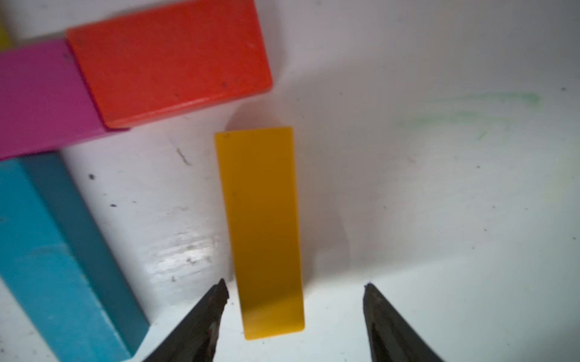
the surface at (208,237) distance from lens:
9.7 centimetres.
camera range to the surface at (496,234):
11.2 centimetres.
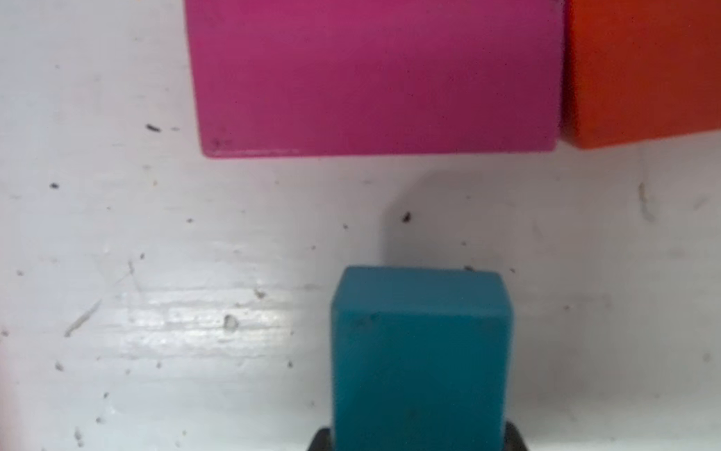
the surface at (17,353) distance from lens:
10.9 centimetres.
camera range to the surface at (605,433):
10.6 centimetres.
